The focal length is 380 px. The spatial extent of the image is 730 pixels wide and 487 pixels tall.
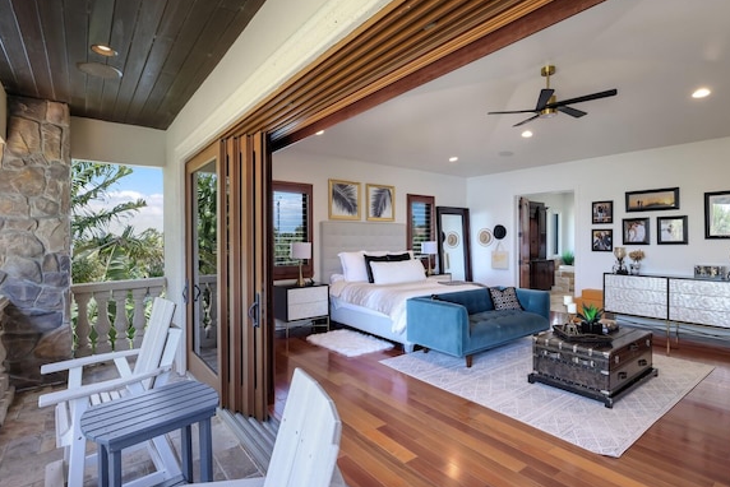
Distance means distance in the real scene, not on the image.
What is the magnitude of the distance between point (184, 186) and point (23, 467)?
7.28 feet

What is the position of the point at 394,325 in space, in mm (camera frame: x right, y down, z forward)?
(342, 943, 4425)

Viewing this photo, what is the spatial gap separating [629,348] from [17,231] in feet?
17.0

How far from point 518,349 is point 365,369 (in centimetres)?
183

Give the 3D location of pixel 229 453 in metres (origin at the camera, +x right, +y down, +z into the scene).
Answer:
(-0.81, 1.25, 2.30)

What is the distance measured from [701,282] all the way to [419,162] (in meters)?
4.12

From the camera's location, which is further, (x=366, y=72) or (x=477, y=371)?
(x=477, y=371)

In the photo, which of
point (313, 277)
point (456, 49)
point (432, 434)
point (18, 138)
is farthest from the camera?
point (313, 277)

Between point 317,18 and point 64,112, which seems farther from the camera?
point 64,112

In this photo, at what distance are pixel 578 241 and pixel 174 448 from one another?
21.1 feet

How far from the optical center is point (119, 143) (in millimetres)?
3715

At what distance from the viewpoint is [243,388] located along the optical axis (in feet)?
8.58

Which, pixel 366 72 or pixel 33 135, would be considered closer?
pixel 366 72

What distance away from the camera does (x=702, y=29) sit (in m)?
2.37

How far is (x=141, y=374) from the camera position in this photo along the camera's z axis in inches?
81.2

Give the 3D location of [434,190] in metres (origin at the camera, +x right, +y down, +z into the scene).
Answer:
(1.37, -1.05, 7.52)

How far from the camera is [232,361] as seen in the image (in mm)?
2628

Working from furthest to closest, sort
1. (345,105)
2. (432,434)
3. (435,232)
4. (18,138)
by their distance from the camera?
(435,232)
(18,138)
(432,434)
(345,105)

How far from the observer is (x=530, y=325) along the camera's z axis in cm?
431

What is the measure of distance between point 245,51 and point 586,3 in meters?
1.66

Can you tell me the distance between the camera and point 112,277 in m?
5.33

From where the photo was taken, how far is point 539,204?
8.80m

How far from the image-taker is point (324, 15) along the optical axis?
4.41 feet
